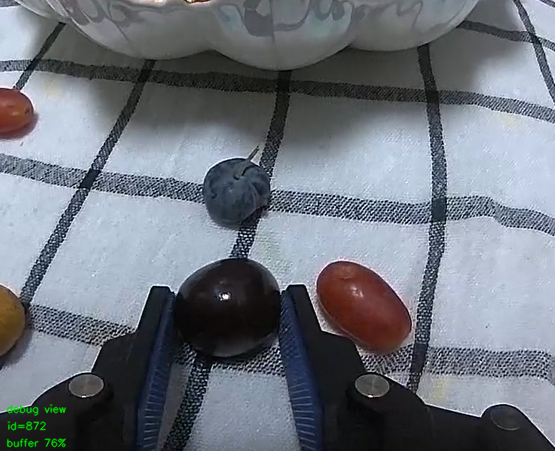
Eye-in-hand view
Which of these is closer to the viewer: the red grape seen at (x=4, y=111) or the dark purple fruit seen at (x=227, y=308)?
the dark purple fruit

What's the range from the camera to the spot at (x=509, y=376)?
around 12.2 cm

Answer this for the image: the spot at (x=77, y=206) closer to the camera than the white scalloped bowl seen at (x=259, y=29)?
no

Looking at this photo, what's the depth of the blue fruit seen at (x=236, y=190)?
around 14.0 cm

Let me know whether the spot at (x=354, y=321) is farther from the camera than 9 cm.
yes

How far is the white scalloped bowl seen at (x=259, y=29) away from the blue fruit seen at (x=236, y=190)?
around 4.9 cm

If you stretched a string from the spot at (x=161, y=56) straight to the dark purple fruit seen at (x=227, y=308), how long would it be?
around 9.4 cm

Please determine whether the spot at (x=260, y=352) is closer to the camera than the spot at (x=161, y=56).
yes

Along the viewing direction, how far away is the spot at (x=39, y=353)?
around 12.1 cm

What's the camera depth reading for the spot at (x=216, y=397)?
around 12.0 cm

